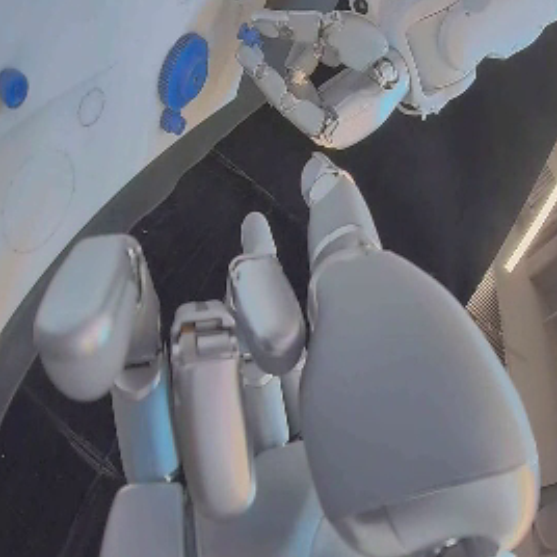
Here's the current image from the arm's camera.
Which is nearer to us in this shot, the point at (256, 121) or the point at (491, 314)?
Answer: The point at (256, 121).
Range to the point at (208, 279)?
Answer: Approx. 0.826 meters.
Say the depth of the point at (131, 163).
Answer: Approx. 0.255 meters.
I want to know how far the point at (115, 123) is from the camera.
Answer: Approx. 0.202 meters.
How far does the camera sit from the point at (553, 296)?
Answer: Approx. 1.772 meters.
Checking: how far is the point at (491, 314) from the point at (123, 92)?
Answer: Approx. 1.968 meters.
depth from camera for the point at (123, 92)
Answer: Approx. 0.191 meters.
